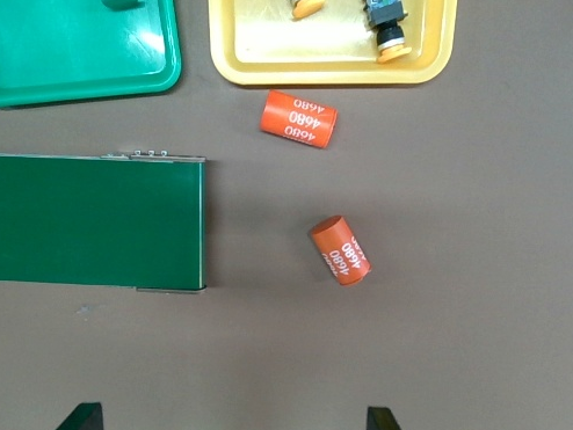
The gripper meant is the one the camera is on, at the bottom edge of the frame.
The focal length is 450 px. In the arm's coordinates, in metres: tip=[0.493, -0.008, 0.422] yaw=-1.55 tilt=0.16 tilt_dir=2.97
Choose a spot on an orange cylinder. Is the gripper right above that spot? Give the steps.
Orange cylinder: pixel (333, 238)
Where the gripper would land: (266, 210)
Gap right in the image ≈ 0.081 m
Gap up in the image ≈ -0.028 m
Image right, in the arm's axes = (cos(yaw), sin(yaw)) = (cos(-1.55), sin(-1.55)) = (0.021, -1.000)
Image up, in the arm's axes = (-sin(yaw), cos(yaw)) = (1.000, 0.021)
Move = gap right × image right + gap up × image up = 0.081 × (0.021, -1.000) + (-0.028) × (1.000, 0.021) = (-0.026, -0.082) m
Goal = tip + move = (0.493, -0.008) + (-0.026, -0.082) = (0.467, -0.090) m
Length of the move = √((-0.026)² + (-0.082)²) = 0.086 m
Lined up (within 0.02 m)? 0.086 ≥ 0.02, so no
